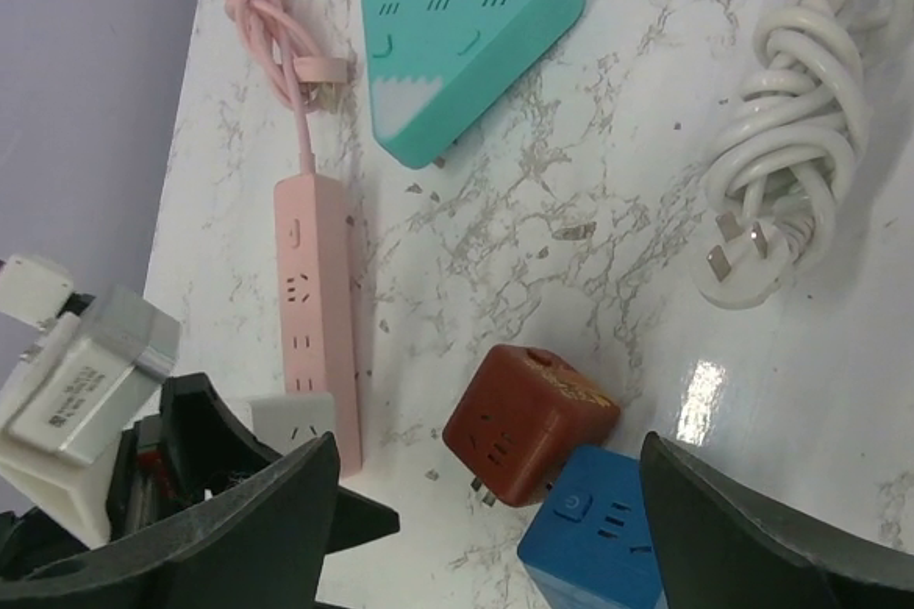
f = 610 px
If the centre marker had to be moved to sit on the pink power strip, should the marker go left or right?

left

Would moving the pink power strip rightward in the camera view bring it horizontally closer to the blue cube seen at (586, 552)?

yes

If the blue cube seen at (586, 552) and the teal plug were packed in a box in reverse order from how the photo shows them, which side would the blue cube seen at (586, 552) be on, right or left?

left

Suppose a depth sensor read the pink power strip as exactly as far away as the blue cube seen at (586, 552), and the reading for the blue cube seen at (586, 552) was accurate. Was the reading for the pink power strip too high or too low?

too low

